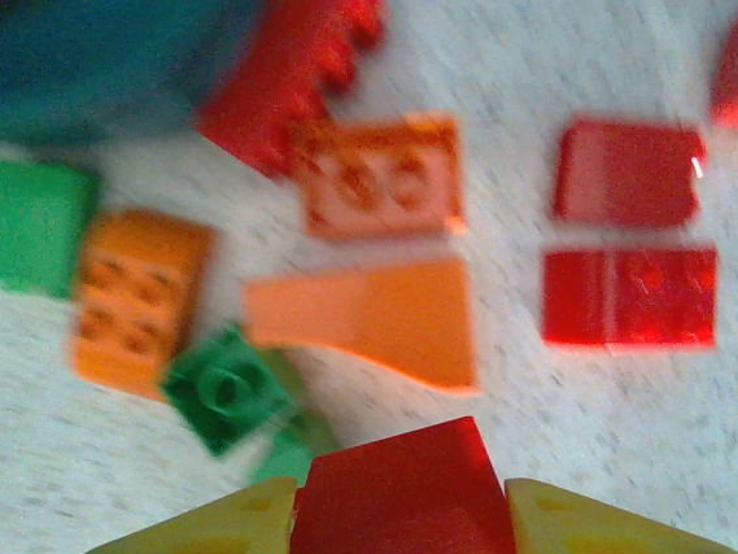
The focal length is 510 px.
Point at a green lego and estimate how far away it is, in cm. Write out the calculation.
Position in the image: (42, 204)
Edge pixels: (33, 292), (44, 163)
Size in pixels = √((44 - 33)² + (292 - 163)²) = 129 px
Physical size ≈ 4.1 cm
Distance = focal length × physical size / size in pixels = 510 × 4.1 / 129 = 16.2 cm
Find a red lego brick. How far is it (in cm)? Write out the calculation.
Position in the image: (627, 171)
Edge pixels: (561, 166), (691, 181)
Size in pixels = √((691 - 561)² + (181 - 166)²) = 131 px
Physical size ≈ 3.9 cm
Distance = focal length × physical size / size in pixels = 510 × 3.9 / 131 = 15.2 cm
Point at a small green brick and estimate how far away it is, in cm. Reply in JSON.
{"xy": [308, 437], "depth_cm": 16.4}
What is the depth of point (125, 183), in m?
0.173
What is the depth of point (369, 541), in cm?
8.0
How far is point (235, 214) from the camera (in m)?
0.173
